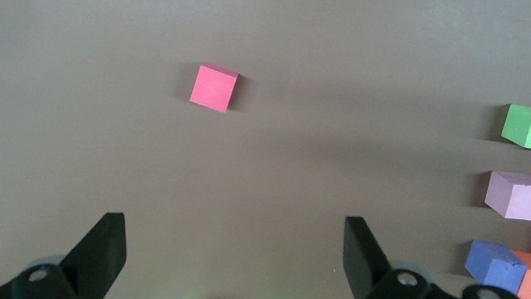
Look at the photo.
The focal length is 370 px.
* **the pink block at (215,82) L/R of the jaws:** left
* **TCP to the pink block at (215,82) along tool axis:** 42.0 centimetres
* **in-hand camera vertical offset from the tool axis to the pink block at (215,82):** 4.6 centimetres up
